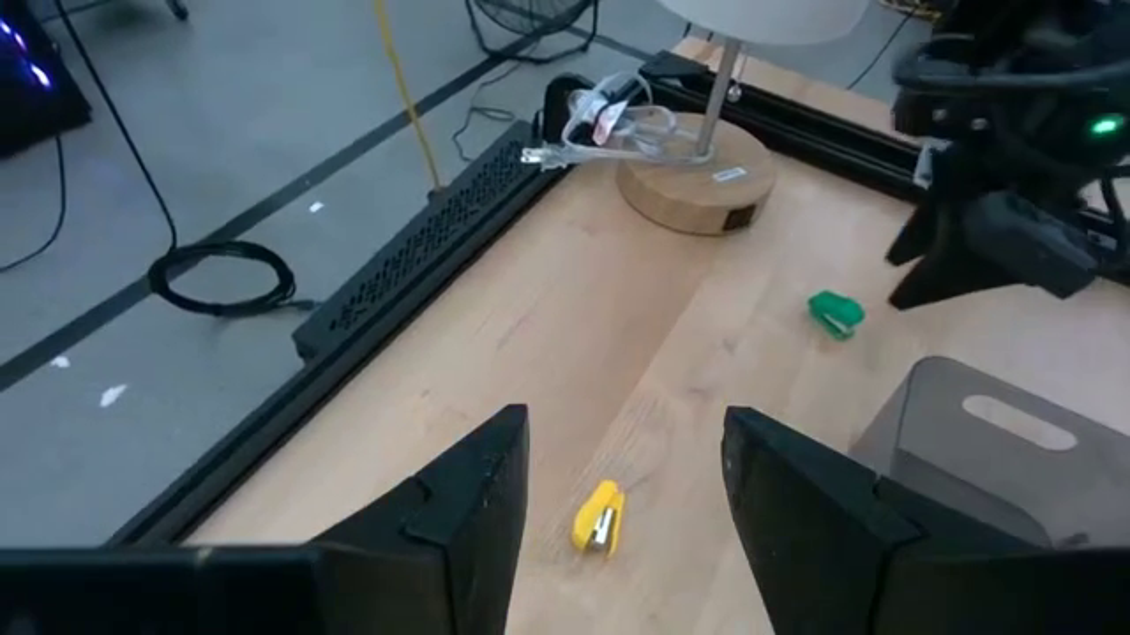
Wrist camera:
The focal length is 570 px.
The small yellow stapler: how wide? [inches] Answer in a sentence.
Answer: That'd be about 1.0 in.
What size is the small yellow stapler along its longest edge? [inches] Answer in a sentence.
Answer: It measures roughly 1.5 in.
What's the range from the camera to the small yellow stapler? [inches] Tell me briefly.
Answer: Maybe 12.4 in.
